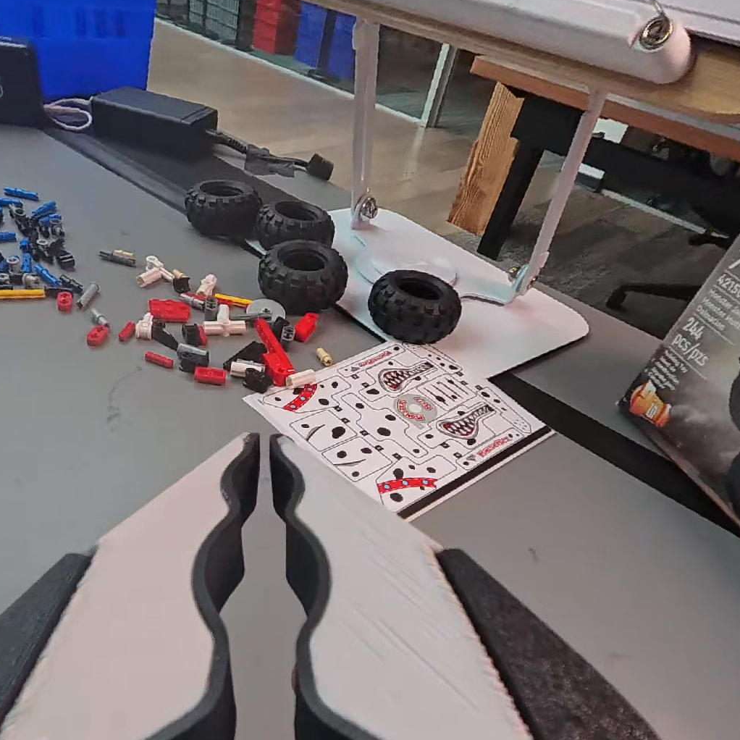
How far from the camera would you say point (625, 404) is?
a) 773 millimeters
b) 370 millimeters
b

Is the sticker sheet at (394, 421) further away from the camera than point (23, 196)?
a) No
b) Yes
a

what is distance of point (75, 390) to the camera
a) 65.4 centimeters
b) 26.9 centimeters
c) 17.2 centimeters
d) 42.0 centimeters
b

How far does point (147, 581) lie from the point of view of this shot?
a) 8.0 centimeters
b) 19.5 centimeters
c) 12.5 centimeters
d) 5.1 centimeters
a

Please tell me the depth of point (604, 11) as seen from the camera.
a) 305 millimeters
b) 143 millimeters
a

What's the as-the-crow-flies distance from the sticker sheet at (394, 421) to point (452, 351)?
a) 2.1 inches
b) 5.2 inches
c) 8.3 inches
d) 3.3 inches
d

